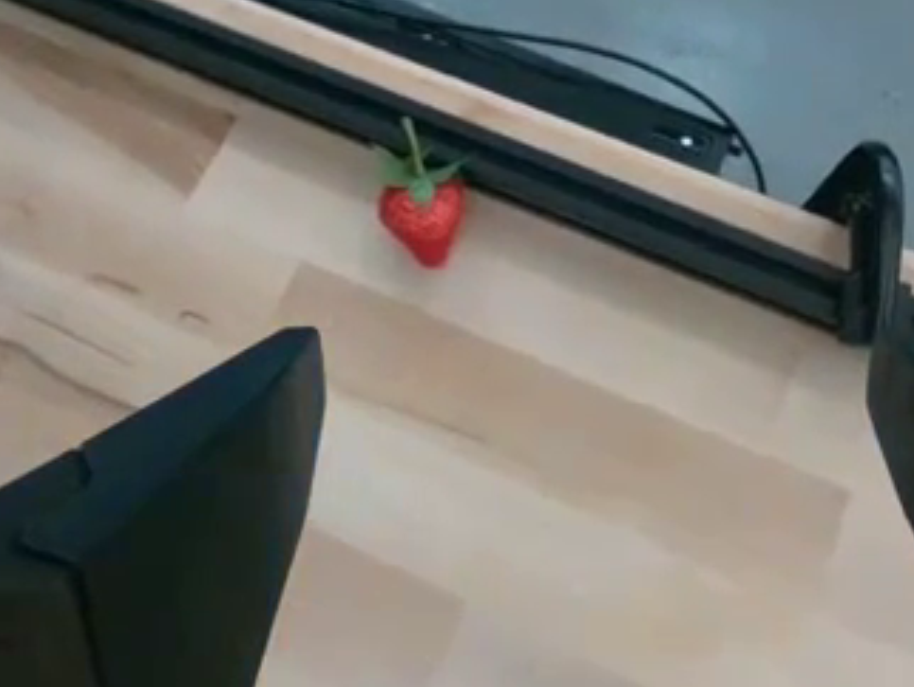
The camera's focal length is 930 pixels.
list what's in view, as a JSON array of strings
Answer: ["strawberry", "wooden tabletop", "black rail", "black bracket", "black cable", "gripper fingers", "grey floor"]
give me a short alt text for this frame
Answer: Open gripper over a strawberry on a wooden table
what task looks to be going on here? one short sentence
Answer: The gripper seems to be moving in to pick up the strawberry from the table.
Give me the side offset to the small strawberry at 421,214, measured from the fingertips. In inches, please.
Answer: 2.1 inches left
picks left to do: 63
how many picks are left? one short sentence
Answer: There are 63 picks left.
